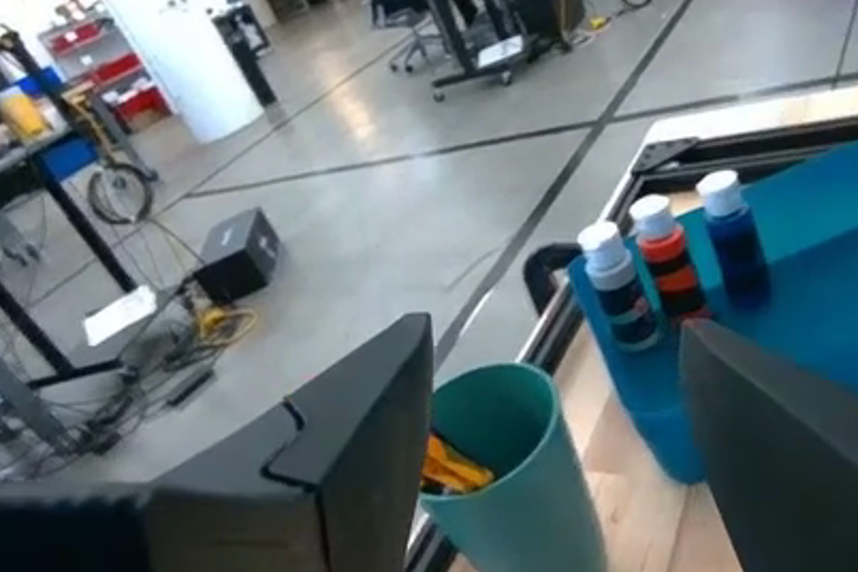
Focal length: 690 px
Q: Trimming the image upward from its lower edge, which of the teal cup or the bottle at column 733, row 231 is the first to be trimmed off?
A: The teal cup.
Q: If the bottle at column 733, row 231 stays put and the teal cup is nudged so they touch, which way is the teal cup nudged, right or left, as the camera sees it?
A: Right.
Q: Does the bottle at column 733, row 231 come before or after the image centre in a right-to-left scan?
A: Before.
Q: Pulled directly away from the camera, would the bottle at column 733, row 231 lead the way ahead of the teal cup?
A: Yes.
Q: With equal real widths, which would appear wider in the image: the bottle at column 733, row 231 or the teal cup?
A: The teal cup.
